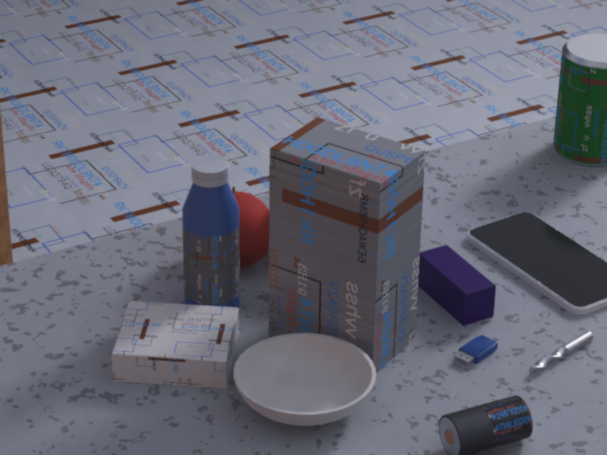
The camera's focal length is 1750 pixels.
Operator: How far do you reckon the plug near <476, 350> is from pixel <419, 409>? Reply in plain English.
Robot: Straight line: 0.09m.
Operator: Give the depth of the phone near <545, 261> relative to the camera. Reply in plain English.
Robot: Maybe 1.51m.
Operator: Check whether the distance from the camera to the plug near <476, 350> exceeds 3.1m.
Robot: No
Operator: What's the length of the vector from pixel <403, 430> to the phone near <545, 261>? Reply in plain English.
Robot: It comes to 0.27m.
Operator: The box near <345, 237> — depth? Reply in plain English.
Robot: Roughly 1.32m.
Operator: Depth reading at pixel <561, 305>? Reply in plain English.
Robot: It's roughly 1.46m from the lens.
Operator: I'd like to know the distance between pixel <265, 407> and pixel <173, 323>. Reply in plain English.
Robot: It comes to 0.14m.
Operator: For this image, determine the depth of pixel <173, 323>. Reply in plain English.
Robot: The depth is 1.38m.
